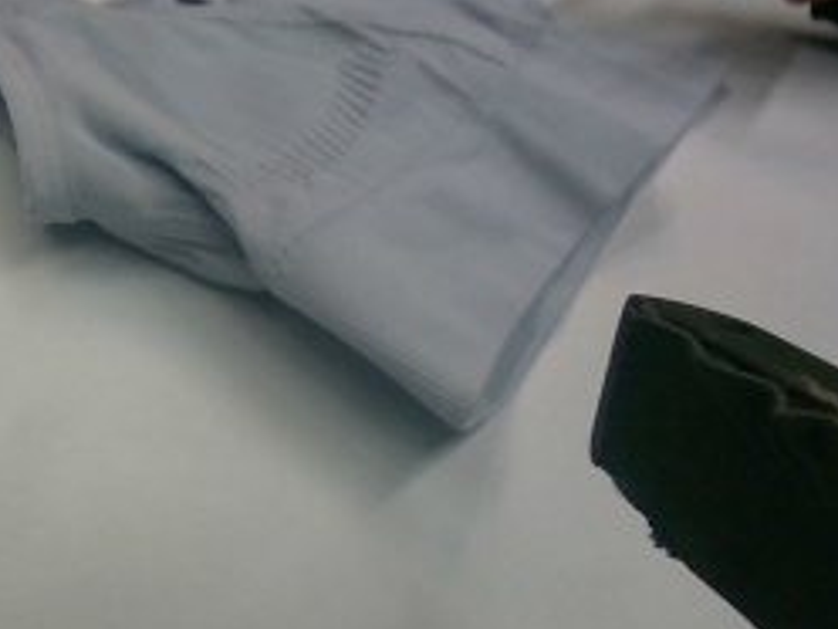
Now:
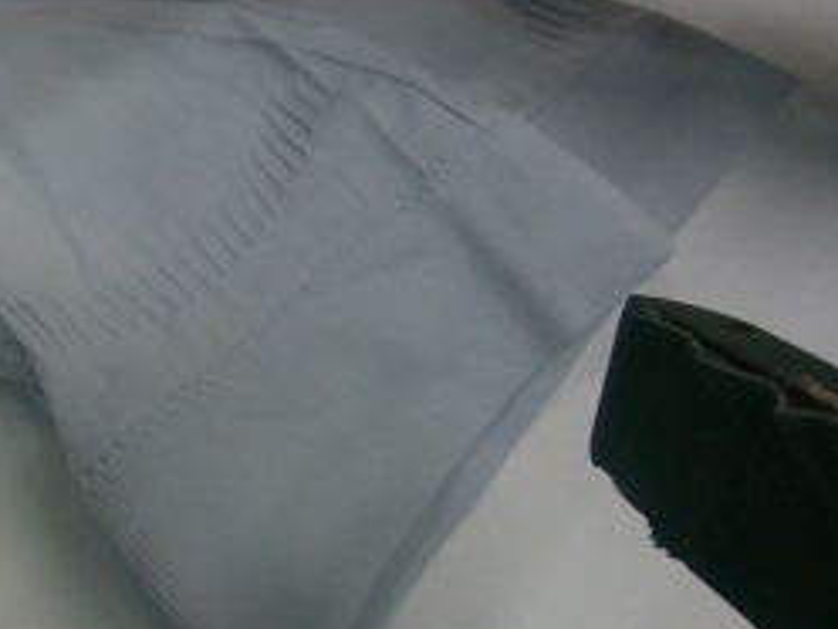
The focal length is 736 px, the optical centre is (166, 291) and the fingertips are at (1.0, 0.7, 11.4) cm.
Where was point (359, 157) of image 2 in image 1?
[419, 89]
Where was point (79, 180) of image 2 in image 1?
[209, 110]
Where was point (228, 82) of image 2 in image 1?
[306, 50]
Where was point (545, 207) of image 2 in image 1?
[567, 116]
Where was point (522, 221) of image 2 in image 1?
[551, 125]
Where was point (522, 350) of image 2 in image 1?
[569, 218]
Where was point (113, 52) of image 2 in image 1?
[213, 35]
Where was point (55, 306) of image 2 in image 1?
[223, 165]
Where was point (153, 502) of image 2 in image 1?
[330, 273]
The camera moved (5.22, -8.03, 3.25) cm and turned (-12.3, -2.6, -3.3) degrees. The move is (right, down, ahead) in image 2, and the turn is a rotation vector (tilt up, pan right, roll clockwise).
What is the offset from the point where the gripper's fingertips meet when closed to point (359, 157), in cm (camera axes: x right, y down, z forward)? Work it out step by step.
Match in image 1: (419, 89)
Lens distortion: small
Without the rotation = (419, 89) rotated by (12.3, 2.6, 3.3) degrees = (498, -82)
Shift in y = -82 - 157 = -239 px
Pixels from centre = -82 - 291 = -373 px
Depth = (focal length * move down - pixels from centre * move ahead) / shift = (736 * (-8.03) - (-373) * 3.25) / (-239) = (-5910.08 - (-1212.25)) / (-239) = -4697.83 / (-239) = 19.7 cm
Right of the camera = (x - centre x) * depth / focal length = (359 - 166) * 19.7 / 736 = 5.2 cm
Down from the camera = (y - centre y) * depth / focal length = (157 - 291) * 19.7 / 736 = -3.6 cm
From the fingertips = (right, down, depth) - fingertips = (5.2, -3.6, 19.7) - (1.0, 0.7, 11.4) = (4.2, -4.3, 8.3) cm
Between the fingers? no
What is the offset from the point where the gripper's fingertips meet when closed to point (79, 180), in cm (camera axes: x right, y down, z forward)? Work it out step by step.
Match in image 1: (209, 110)
Lens distortion: small
Without the rotation = (209, 110) rotated by (12.3, 2.6, 3.3) degrees = (264, -67)
Shift in y = -67 - 180 = -247 px
Pixels from centre = -67 - 291 = -358 px
Depth = (focal length * move down - pixels from centre * move ahead) / shift = (736 * (-8.03) - (-358) * 3.25) / (-247) = (-5910.08 - (-1163.5)) / (-247) = -4746.58 / (-247) = 19.2 cm
Right of the camera = (x - centre x) * depth / focal length = (79 - 166) * 19.2 / 736 = -2.3 cm
Down from the camera = (y - centre y) * depth / focal length = (180 - 291) * 19.2 / 736 = -2.9 cm
From the fingertips = (right, down, depth) - fingertips = (-2.3, -2.9, 19.2) - (1.0, 0.7, 11.4) = (-3.3, -3.6, 7.8) cm
Between the fingers? no
